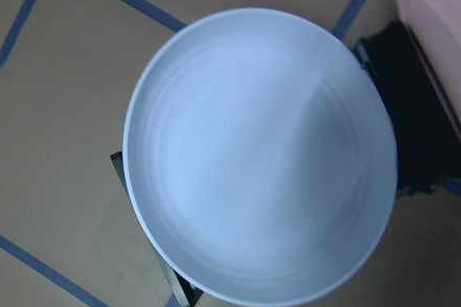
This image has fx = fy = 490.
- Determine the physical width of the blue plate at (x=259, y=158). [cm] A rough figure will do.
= 19
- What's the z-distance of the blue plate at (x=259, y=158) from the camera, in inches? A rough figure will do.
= 14
